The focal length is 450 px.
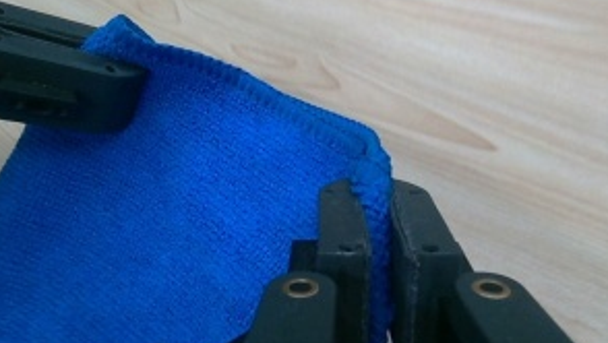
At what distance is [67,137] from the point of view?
0.128 meters

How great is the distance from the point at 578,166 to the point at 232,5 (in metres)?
0.183

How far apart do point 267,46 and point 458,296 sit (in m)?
0.180

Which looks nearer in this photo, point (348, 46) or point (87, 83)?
point (87, 83)

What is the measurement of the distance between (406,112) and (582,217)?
0.078 m

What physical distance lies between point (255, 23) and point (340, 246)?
0.598 feet

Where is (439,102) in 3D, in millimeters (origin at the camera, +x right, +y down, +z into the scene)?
(58, -29, 189)

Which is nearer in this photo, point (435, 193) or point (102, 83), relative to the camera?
point (102, 83)

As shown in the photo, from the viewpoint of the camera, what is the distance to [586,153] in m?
0.166

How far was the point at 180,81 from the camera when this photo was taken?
4.95 inches

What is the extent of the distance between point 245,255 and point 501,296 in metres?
0.059

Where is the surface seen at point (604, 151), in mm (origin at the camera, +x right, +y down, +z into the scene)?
(115, -8, 165)

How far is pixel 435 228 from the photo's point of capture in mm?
81

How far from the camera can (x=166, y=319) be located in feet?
0.348

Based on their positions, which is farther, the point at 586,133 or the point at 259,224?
the point at 586,133

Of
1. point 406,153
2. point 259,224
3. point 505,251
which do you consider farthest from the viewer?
point 406,153

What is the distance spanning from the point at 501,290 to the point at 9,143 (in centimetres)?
22.2

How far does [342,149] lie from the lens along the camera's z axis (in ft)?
0.354

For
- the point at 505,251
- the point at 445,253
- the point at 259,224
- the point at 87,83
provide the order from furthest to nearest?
the point at 505,251 → the point at 87,83 → the point at 259,224 → the point at 445,253

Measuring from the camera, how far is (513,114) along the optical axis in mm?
180

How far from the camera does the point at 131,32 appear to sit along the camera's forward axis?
128 mm

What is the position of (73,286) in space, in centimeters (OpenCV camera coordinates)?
(-5.7, 2.9, 11.4)

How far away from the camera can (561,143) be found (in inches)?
6.69
